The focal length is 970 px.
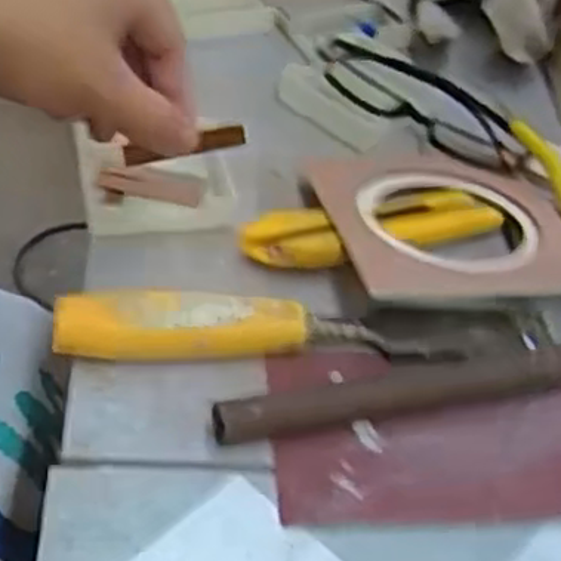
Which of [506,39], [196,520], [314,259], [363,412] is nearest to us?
[196,520]

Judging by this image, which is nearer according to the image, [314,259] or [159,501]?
[159,501]

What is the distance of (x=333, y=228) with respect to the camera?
1.623ft

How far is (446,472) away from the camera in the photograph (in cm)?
41.4

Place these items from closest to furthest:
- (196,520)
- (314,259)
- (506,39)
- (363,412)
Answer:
(196,520) → (363,412) → (314,259) → (506,39)

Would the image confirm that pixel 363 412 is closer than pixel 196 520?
No

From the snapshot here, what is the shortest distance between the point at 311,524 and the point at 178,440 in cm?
6.9

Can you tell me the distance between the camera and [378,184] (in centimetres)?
53.1

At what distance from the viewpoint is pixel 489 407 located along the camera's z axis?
44.1 centimetres

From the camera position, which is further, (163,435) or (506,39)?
(506,39)

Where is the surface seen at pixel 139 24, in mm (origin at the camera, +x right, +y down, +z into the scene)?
(-59, -107, 420)

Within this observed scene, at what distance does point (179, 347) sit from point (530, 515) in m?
0.17

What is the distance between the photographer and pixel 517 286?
467mm

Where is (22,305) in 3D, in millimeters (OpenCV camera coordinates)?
(-252, 25, 949)

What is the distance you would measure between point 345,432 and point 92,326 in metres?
0.12

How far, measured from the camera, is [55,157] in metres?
1.74

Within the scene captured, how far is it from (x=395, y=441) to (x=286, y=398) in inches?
2.15

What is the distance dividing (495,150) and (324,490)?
0.26 metres

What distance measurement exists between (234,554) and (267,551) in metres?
0.01

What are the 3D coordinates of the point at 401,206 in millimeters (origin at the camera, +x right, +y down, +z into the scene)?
(64, -39, 519)

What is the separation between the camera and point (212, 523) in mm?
385

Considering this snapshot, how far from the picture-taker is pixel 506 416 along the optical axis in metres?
0.44

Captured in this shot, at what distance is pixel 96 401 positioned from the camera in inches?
16.72
